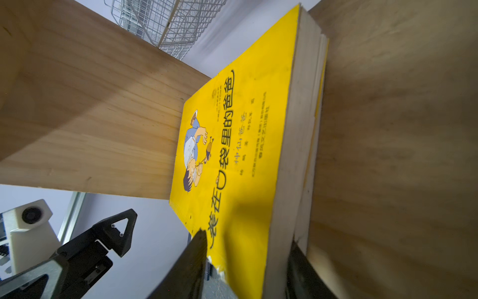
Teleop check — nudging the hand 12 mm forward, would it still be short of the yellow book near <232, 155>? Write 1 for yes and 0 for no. 1
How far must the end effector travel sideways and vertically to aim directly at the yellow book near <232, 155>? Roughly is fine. Left by 4 mm, up by 34 mm.
